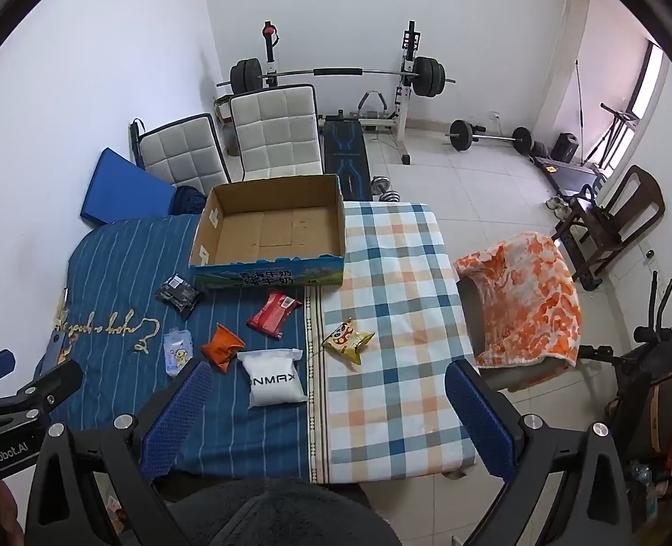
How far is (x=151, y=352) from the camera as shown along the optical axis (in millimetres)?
542

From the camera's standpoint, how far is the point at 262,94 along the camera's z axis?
3.458 ft

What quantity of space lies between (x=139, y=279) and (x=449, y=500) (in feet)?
4.789

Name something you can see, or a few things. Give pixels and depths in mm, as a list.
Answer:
- crinkly yellow panda bag (347, 341): 533 mm
- white pouch (276, 379): 482 mm

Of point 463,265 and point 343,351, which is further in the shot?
point 463,265

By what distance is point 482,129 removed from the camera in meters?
2.222

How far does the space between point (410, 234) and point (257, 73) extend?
169.9cm

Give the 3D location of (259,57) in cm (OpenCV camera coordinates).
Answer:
(-59.1, -171.4, 167.4)

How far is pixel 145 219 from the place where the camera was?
743mm

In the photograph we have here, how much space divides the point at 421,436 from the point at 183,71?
206.9cm

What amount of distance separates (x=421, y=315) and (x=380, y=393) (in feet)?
0.625

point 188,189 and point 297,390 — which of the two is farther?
point 188,189

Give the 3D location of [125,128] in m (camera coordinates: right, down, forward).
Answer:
(-0.920, -0.647, 0.853)

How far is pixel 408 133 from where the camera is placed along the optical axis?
226.5cm

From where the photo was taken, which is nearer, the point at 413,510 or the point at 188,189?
the point at 413,510

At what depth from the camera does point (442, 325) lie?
57.4 centimetres

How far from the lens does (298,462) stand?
0.436 metres

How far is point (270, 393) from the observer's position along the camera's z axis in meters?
0.473
